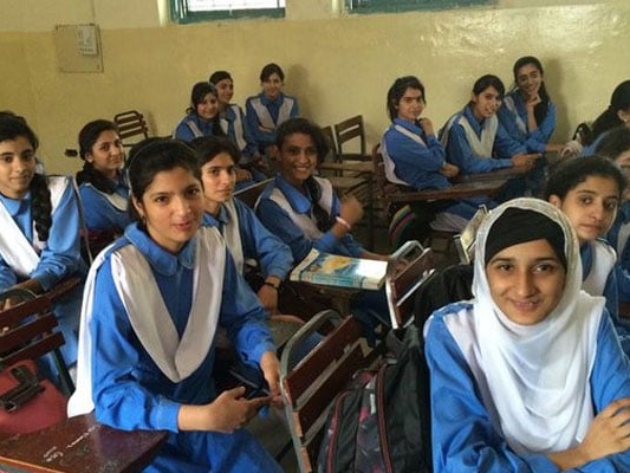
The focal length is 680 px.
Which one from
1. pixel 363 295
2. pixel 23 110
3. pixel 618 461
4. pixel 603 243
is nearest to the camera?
pixel 618 461

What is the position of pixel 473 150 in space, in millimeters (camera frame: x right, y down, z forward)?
(1020, -553, 4445)

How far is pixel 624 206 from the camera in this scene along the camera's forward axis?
2542 millimetres

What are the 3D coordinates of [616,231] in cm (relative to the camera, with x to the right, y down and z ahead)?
(110, -2, 255)

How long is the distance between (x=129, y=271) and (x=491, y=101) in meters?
3.43

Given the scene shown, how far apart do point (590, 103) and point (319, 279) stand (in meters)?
3.29

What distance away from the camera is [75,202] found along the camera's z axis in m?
2.64

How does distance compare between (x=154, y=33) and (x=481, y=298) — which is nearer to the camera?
(x=481, y=298)

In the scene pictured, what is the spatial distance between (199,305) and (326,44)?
4.12 metres

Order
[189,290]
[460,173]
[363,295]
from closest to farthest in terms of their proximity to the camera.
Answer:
[189,290] < [363,295] < [460,173]

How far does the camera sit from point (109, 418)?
1448 millimetres

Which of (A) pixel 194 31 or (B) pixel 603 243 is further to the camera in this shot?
(A) pixel 194 31

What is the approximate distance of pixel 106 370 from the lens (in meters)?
1.49

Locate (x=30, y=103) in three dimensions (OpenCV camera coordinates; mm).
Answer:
(-2904, -1357, 6789)

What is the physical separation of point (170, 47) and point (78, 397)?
4.94 m

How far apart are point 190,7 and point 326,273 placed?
4.26 meters

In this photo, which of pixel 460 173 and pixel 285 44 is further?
pixel 285 44

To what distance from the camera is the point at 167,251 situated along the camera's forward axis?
168 cm

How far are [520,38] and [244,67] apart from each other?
2.27 meters

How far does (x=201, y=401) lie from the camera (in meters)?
1.77

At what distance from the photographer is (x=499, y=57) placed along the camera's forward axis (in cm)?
497

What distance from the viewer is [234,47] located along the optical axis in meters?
5.80

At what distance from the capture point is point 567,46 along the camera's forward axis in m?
4.81
